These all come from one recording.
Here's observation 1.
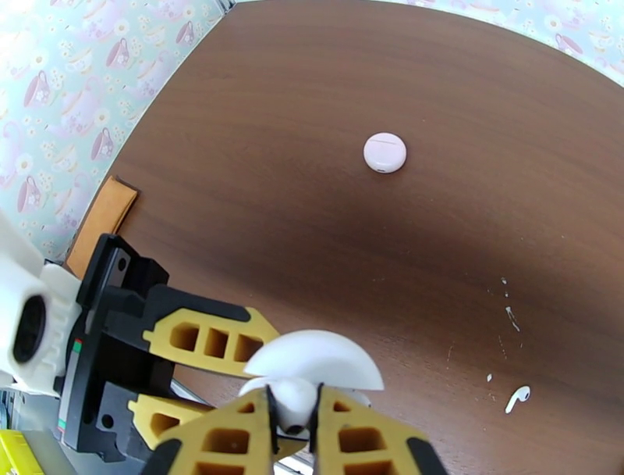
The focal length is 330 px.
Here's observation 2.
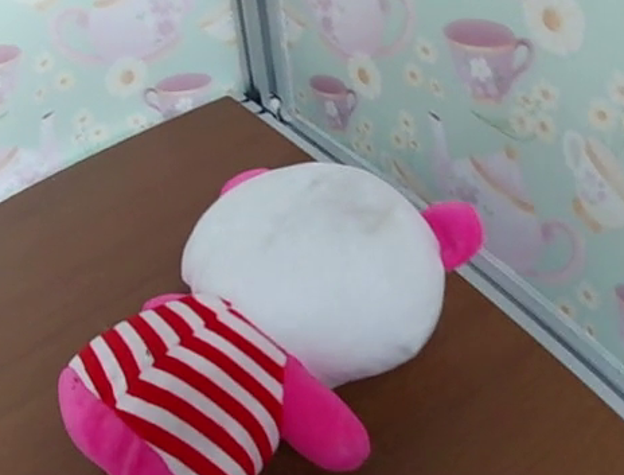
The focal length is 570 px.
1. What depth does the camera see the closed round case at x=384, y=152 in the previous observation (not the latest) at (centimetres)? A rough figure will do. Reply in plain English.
From the look of it, the closed round case at x=384, y=152 in the previous observation (not the latest) is 35cm from the camera.
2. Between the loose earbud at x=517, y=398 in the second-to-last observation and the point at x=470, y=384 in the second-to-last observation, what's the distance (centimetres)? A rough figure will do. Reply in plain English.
In the real scene, the loose earbud at x=517, y=398 in the second-to-last observation and the point at x=470, y=384 in the second-to-last observation are separated by 6cm, point to point.
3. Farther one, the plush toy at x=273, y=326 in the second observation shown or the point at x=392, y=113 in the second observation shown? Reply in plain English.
Between the plush toy at x=273, y=326 in the second observation shown and the point at x=392, y=113 in the second observation shown, the more distant from the lens is the point at x=392, y=113 in the second observation shown.
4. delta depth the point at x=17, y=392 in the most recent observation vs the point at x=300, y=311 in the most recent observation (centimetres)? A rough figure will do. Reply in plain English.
The point at x=17, y=392 in the most recent observation sits deeper in the scene than the point at x=300, y=311 in the most recent observation, by 6cm.
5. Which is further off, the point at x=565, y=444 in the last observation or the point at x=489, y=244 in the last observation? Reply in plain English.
Of the point at x=565, y=444 in the last observation and the point at x=489, y=244 in the last observation, the more distant from the viewpoint is the point at x=489, y=244 in the last observation.
